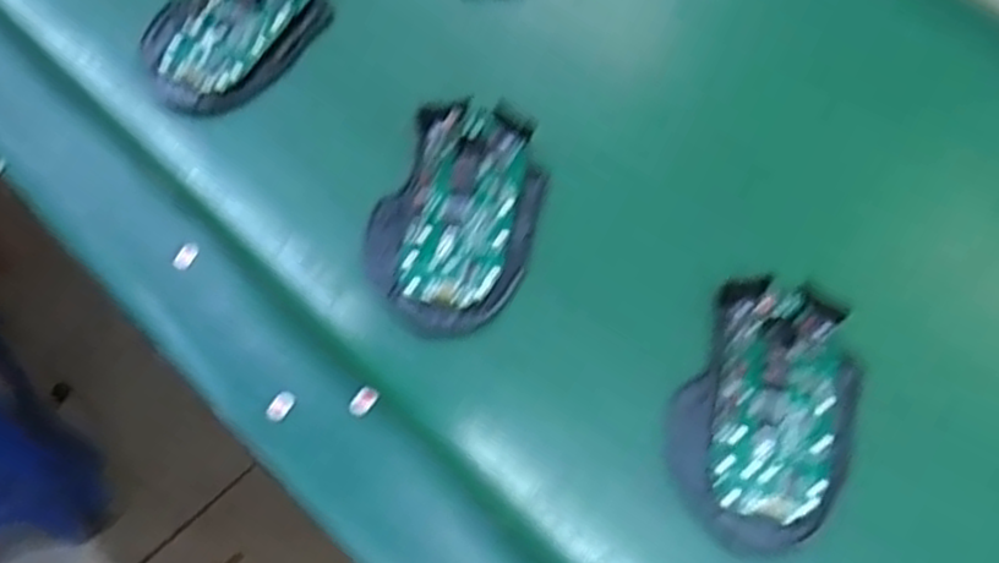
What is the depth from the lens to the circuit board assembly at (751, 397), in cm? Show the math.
Opposite edges: (765, 274), (765, 554)
Physical size across the line of sight ~ 11.8 cm
Size in the image = 554 - 274 = 280 px
Focal length ~ 910 px
Depth = focal length * physical size / size in the image = 910 * 11.8 / 280 = 38.4 cm
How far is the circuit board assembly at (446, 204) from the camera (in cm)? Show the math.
Opposite edges: (458, 99), (458, 336)
Physical size across the line of sight ~ 11.1 cm
Size in the image = 336 - 99 = 237 px
Depth = focal length * physical size / size in the image = 910 * 11.1 / 237 = 42.6 cm
